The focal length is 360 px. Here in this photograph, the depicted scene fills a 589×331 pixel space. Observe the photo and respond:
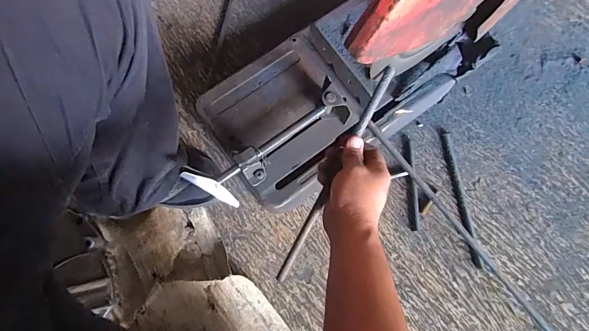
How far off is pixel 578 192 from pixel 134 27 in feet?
2.627

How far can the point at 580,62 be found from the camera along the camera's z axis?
2.436 ft

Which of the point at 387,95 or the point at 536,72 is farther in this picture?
the point at 536,72

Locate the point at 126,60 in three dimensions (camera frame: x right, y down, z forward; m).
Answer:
(-0.173, -0.108, 0.368)

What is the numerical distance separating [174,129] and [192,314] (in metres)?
0.327

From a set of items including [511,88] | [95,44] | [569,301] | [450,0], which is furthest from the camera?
[511,88]

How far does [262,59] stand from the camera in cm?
66.1

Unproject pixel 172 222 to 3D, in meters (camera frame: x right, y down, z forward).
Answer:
(-0.224, 0.104, 0.656)

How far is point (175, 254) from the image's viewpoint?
25.42 inches

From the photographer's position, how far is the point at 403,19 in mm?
270

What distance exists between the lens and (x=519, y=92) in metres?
0.728

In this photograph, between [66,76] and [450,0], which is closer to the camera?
[450,0]

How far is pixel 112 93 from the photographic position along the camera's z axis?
0.370 m

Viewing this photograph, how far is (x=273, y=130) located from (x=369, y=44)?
1.195ft

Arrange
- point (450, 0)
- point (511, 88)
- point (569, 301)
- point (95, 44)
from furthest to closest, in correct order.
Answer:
point (511, 88) → point (569, 301) → point (95, 44) → point (450, 0)

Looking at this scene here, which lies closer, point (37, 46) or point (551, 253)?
point (37, 46)

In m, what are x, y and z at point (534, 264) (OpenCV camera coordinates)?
(0.442, 0.183, 0.654)

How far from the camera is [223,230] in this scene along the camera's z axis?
26.22 inches

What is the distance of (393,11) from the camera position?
26.1 cm

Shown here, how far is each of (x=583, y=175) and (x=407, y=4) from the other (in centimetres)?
66.1

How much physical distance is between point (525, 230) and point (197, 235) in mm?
613

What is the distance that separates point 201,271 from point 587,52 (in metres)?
0.898

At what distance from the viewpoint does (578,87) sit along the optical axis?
2.404 feet
